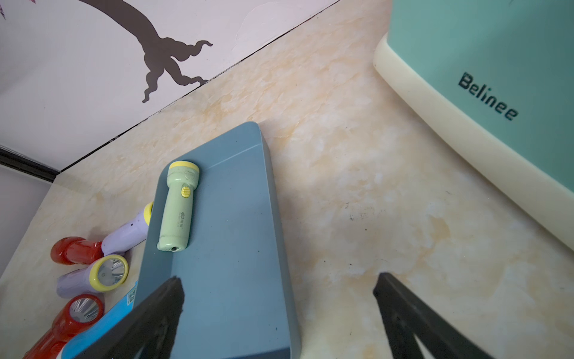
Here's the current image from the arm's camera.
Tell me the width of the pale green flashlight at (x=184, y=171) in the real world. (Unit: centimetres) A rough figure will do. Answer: 4
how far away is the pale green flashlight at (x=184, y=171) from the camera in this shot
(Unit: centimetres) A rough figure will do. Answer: 31
